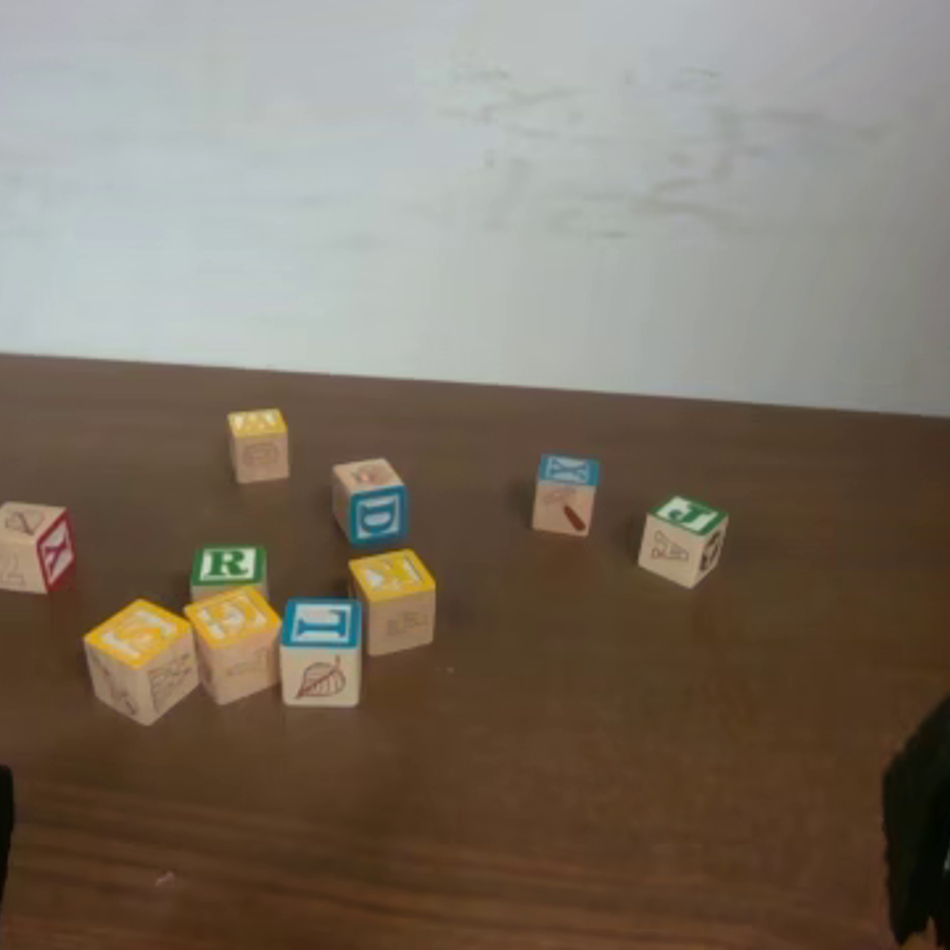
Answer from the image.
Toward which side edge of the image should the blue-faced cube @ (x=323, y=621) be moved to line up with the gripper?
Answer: Right.
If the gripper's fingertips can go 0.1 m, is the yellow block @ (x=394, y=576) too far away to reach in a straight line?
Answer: Yes.
